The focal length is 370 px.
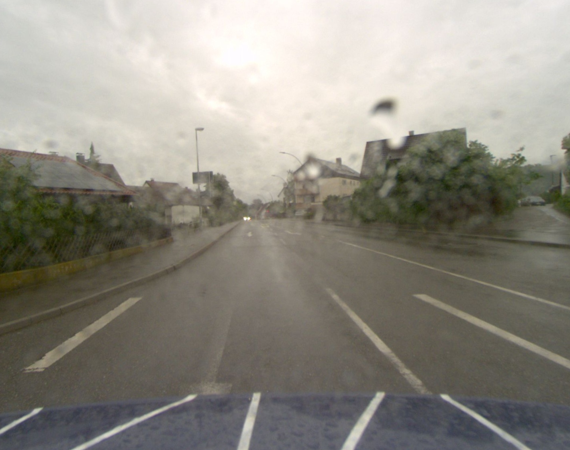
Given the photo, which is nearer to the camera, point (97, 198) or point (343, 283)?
point (343, 283)

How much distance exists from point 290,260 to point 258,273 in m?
2.22

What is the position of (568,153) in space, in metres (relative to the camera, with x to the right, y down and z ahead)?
(20.27, -5.19, 27.84)

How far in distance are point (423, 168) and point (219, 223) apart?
22.8 m

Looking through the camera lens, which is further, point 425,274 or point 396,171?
point 396,171

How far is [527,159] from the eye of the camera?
41.2 metres

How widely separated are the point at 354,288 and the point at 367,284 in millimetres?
546

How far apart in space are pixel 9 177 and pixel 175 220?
26.0 metres

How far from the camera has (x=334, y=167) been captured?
71.2 meters

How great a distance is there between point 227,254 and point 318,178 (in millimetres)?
57492

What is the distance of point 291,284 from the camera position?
26.2ft

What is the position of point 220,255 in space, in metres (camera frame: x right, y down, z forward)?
(-2.44, 1.10, 13.42)

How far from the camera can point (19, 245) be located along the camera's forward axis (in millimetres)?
7311

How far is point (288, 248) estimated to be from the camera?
14928 mm

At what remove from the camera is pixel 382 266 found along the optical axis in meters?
10.2

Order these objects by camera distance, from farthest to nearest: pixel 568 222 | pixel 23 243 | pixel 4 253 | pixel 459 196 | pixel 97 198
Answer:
pixel 459 196, pixel 568 222, pixel 97 198, pixel 23 243, pixel 4 253

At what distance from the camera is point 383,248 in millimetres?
14248

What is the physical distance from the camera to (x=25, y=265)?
287 inches

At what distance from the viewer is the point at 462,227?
21.1 meters

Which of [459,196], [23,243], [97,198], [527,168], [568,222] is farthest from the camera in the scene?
[527,168]

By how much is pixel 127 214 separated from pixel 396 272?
887 cm

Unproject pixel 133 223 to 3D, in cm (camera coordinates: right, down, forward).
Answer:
(-545, -5, 1267)
